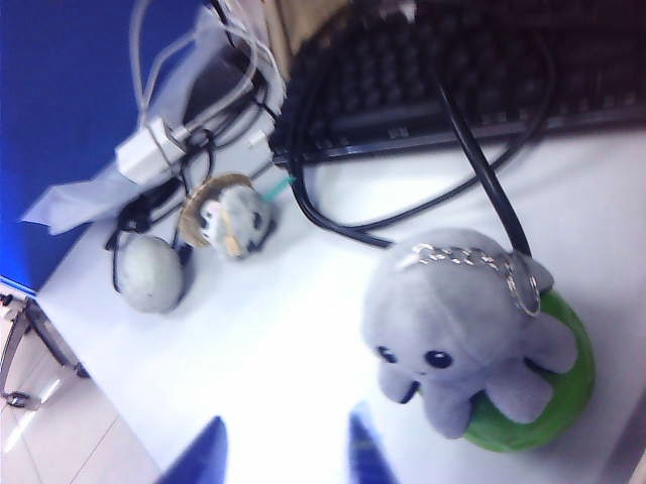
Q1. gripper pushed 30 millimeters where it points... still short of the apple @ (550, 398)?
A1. Yes.

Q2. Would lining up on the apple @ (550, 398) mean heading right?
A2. Yes.

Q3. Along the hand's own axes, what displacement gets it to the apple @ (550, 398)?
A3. Right 86 millimeters, down 51 millimeters, forward 50 millimeters.

